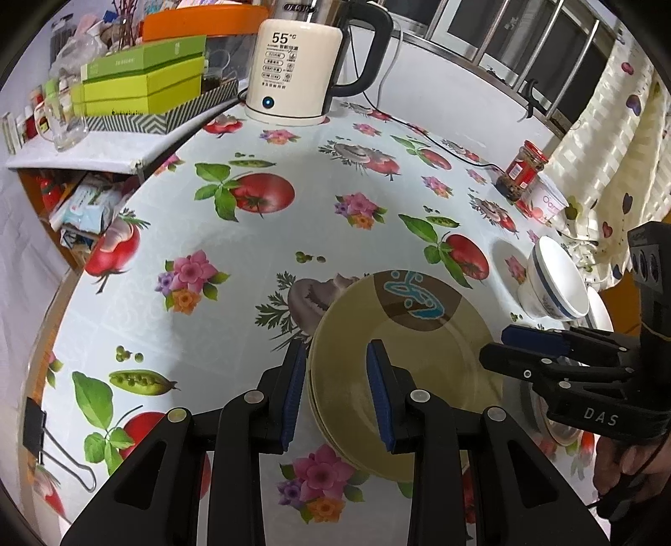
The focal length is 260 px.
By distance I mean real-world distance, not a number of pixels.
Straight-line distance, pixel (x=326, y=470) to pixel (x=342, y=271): 16 cm.
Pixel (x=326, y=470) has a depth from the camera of 13 cm.
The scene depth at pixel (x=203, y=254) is 19 cm.
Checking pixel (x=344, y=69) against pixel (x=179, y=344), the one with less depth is pixel (x=179, y=344).
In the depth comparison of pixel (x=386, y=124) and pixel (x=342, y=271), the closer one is pixel (x=342, y=271).
